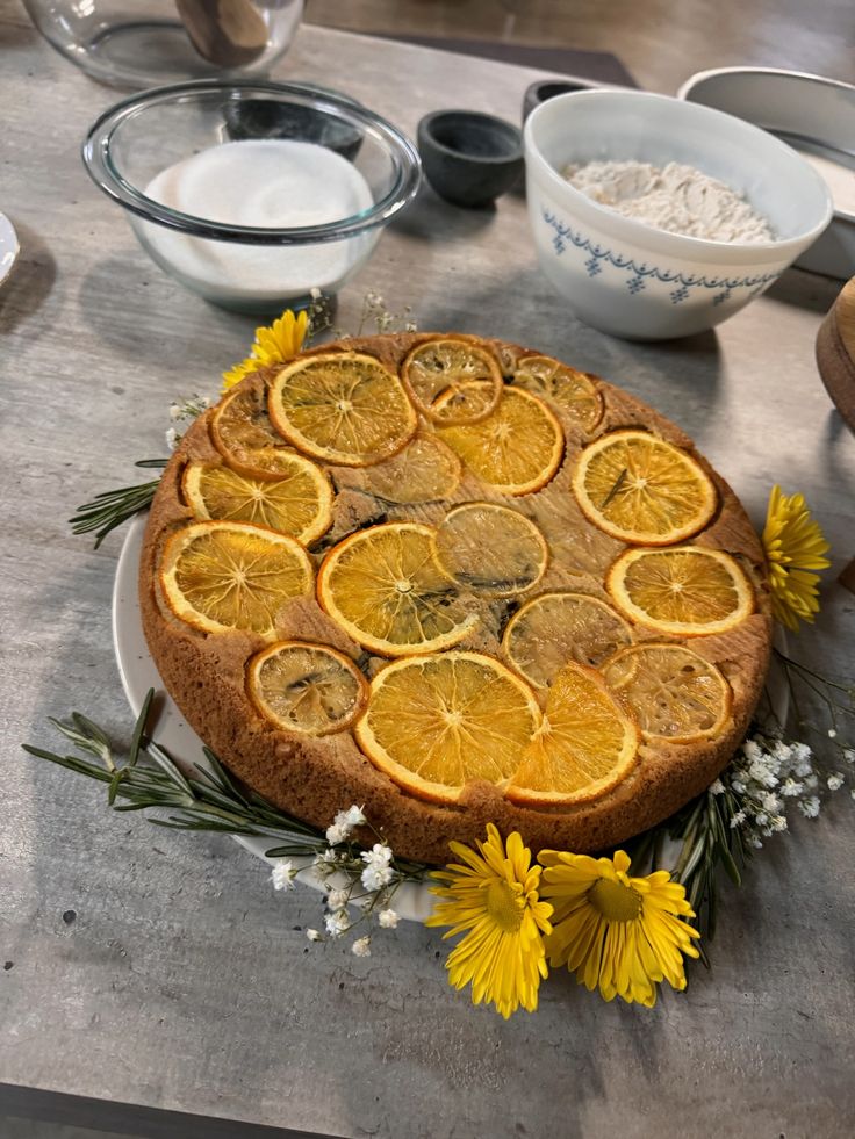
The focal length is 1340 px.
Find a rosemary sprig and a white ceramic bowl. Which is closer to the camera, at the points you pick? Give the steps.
Rosemary sprig: pixel (187, 793), depth ≈ 50.2 cm
White ceramic bowl: pixel (641, 253), depth ≈ 69.2 cm
Depths: 50.2 < 69.2
Closer to the camera: rosemary sprig
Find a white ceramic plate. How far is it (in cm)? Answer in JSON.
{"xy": [172, 718], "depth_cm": 52.3}
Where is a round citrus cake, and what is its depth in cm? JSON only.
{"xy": [455, 593], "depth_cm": 54.6}
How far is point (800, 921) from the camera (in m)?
0.540
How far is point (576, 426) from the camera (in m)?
0.621
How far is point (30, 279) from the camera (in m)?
0.727
